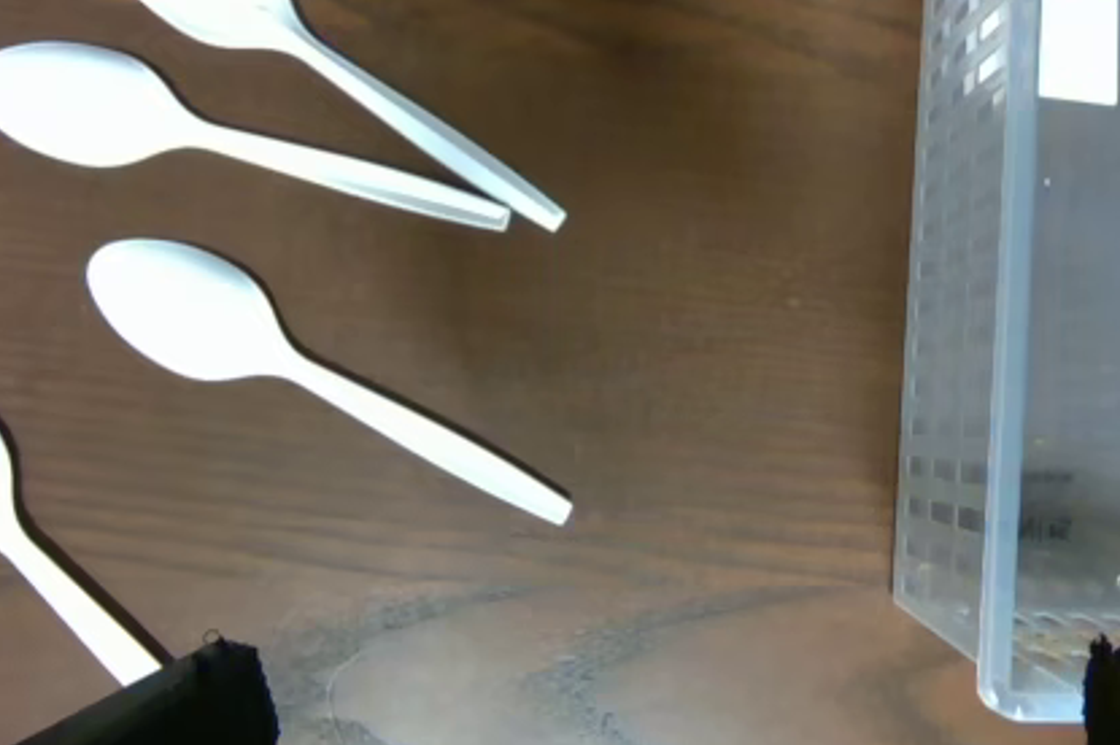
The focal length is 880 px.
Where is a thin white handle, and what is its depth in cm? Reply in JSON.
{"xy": [411, 430], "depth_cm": 28.3}
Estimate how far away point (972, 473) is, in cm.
24.6
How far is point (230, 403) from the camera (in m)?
0.275
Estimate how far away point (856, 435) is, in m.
0.308
